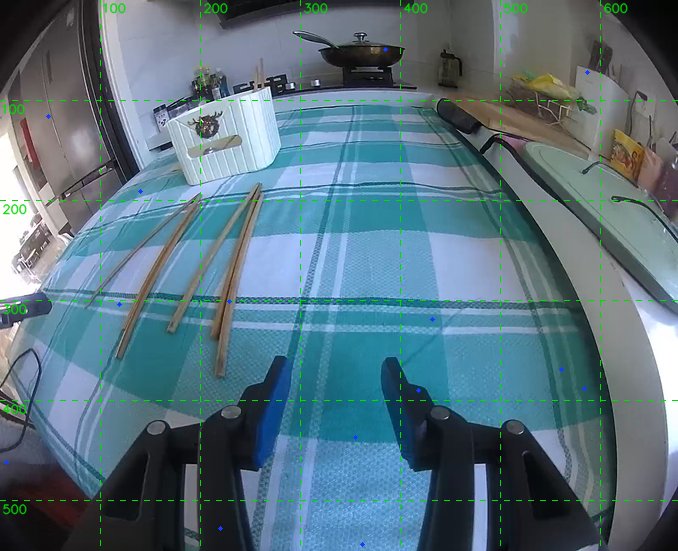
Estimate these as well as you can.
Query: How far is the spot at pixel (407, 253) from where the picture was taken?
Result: Around 21.0 centimetres.
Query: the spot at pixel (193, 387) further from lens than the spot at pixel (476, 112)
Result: No.
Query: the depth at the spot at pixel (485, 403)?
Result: Around 12.4 centimetres.
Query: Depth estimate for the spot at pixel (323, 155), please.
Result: Around 36.9 centimetres.
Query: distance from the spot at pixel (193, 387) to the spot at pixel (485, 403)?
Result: Around 18.3 centimetres.
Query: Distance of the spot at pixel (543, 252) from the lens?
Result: Around 19.0 centimetres.
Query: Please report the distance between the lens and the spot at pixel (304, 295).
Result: Around 19.2 centimetres.
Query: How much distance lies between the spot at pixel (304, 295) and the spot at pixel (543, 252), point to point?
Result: Around 23.0 centimetres.
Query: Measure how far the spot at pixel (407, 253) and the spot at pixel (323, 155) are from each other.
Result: Around 25.5 centimetres.
